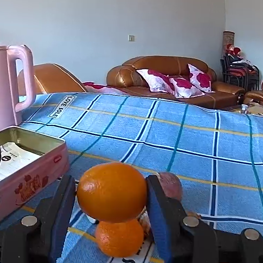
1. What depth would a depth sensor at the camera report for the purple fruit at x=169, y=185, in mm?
233 mm
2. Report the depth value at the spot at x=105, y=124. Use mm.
470 mm
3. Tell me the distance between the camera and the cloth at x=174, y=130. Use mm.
438 mm
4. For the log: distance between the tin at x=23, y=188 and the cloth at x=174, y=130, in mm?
313 mm
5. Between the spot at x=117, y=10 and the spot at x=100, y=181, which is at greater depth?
the spot at x=117, y=10
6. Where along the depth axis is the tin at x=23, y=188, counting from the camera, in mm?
237 mm
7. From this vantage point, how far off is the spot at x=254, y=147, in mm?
380 mm
